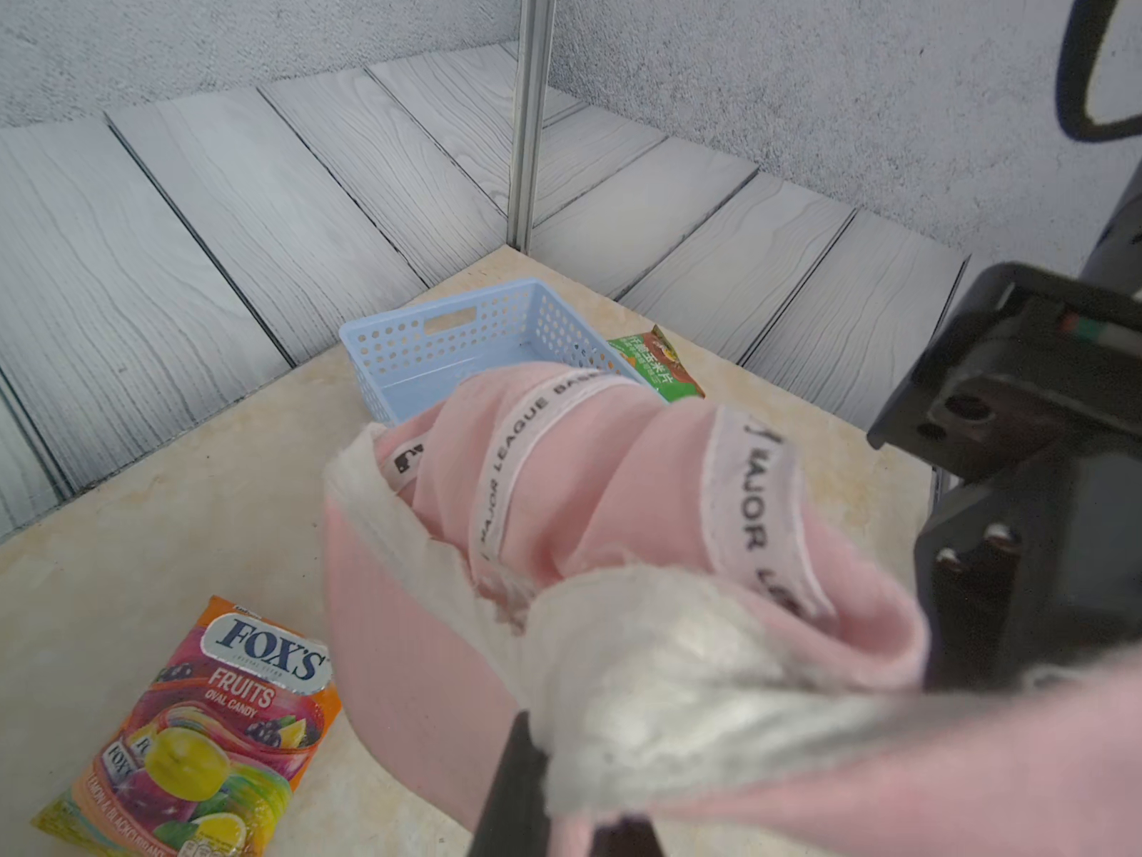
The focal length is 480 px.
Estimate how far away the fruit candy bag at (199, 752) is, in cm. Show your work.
Real span ≈ 11.8 cm
Edges: (136, 702), (281, 817)
Span in pixels = sqrt((281 - 136)^2 + (817 - 702)^2) = 185 px
Distance = focal length * real span / span in pixels = 480 * 11.8 / 185 = 30.6 cm
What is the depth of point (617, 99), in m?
0.630
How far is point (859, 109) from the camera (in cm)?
51.0
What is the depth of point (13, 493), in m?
0.389
